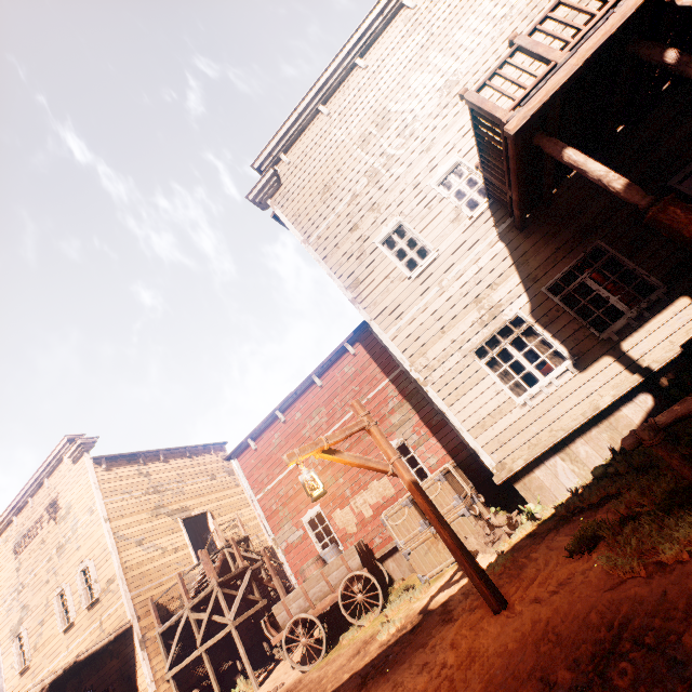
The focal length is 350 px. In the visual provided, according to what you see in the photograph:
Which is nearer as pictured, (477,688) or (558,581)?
(477,688)

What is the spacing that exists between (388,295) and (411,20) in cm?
831

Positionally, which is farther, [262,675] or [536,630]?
[262,675]

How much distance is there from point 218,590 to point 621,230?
15.5 metres

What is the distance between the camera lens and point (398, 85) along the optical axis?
9.97 metres

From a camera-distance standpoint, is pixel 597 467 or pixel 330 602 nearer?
pixel 597 467

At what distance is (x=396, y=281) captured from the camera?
9.04 metres

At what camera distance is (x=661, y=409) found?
20.7 feet

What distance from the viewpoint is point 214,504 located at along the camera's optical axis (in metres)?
19.1

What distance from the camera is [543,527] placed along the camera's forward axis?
244 inches

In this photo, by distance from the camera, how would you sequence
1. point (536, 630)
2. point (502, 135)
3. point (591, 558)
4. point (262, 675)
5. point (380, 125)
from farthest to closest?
1. point (262, 675)
2. point (380, 125)
3. point (502, 135)
4. point (591, 558)
5. point (536, 630)

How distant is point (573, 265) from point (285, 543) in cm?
1254

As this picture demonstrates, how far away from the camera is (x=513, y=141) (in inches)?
204

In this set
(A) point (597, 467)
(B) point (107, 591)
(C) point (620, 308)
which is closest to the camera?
(A) point (597, 467)

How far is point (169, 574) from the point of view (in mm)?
14930

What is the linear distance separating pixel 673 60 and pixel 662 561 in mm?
6218

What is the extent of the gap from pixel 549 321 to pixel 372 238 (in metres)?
4.90

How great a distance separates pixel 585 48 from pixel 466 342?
516 centimetres

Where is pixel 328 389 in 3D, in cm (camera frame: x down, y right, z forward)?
(162, -66, 1284)

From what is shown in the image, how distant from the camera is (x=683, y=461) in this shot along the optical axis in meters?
3.28

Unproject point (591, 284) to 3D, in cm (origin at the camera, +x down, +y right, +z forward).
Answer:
(-124, 501, 705)

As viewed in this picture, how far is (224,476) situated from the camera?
21.0m

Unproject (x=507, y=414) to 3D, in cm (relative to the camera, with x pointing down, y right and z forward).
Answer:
(146, 344, 737)
